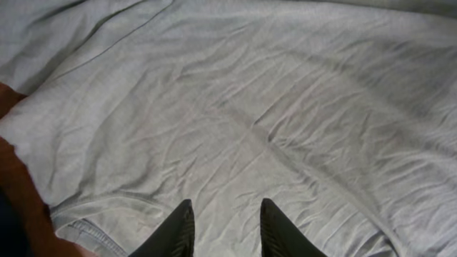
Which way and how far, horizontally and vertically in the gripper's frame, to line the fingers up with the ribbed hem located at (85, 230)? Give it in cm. It's 14.5 cm to the left and 12.2 cm down.
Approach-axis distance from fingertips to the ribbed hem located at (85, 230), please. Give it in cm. Approx. 9.3 cm.
